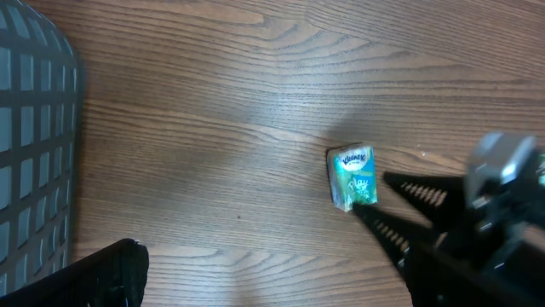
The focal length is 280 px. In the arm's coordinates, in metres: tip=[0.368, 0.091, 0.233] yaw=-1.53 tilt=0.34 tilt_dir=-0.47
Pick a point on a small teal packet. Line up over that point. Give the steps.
Small teal packet: at (351, 159)
Spot straight below the gripper: (238, 149)
Gap right in the image ≈ 0.130 m
Gap up in the image ≈ -0.008 m
Image right, in the arm's axes = (cos(yaw), sin(yaw)) = (cos(-1.53), sin(-1.53)) = (0.041, -0.999)
Image up, in the arm's axes = (-sin(yaw), cos(yaw)) = (0.999, 0.041)
Move = gap right × image right + gap up × image up = 0.130 × (0.041, -0.999) + (-0.008) × (0.999, 0.041) = (-0.003, -0.130) m
Target = tip + move = (0.368, 0.091) + (-0.003, -0.130) = (0.365, -0.039) m
Distance to move = √((-0.003)² + (-0.130)²) = 0.130 m
Lined up before the move (within 0.02 m)? 0.130 ≥ 0.02, so no
